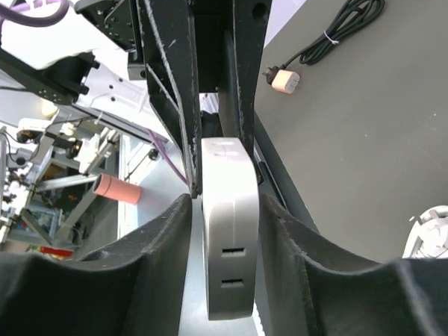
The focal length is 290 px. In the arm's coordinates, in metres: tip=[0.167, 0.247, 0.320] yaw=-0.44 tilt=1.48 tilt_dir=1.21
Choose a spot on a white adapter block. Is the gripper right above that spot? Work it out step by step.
White adapter block: at (231, 231)
Spot straight below the gripper: (225, 199)
Offset right in the picture ≈ 0.035 m
Offset up in the picture ≈ -0.033 m
Picture right, in the arm's axes = (cos(yaw), sin(yaw)) = (cos(-0.44), sin(-0.44)) = (0.905, -0.426)
Picture up, in the arm's axes = (-sin(yaw), cos(yaw)) = (0.426, 0.905)
Move = offset right × picture right + offset up × picture up = 0.035 × (0.905, -0.426) + (-0.033) × (0.426, 0.905) = (0.018, -0.045) m
Goal = tip + move = (0.167, 0.247) + (0.018, -0.045) = (0.185, 0.202) m
Length of the move = √(0.018² + (-0.045)²) = 0.048 m
Lined up (within 0.02 m)? 0.048 ≥ 0.02, so no
